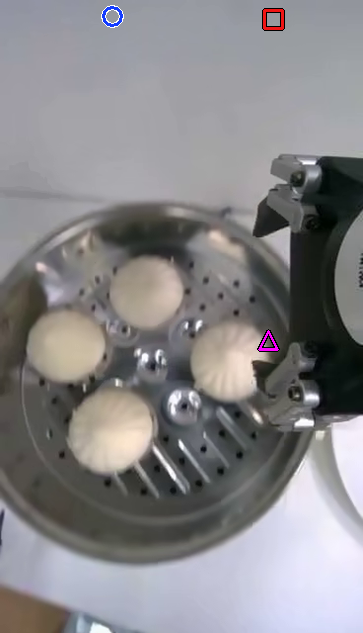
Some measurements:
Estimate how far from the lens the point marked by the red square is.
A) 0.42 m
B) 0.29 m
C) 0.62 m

C

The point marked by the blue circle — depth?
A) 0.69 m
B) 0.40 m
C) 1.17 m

A

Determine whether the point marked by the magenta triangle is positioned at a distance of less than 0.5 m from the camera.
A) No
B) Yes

B

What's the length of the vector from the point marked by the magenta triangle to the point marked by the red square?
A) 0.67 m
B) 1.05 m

A

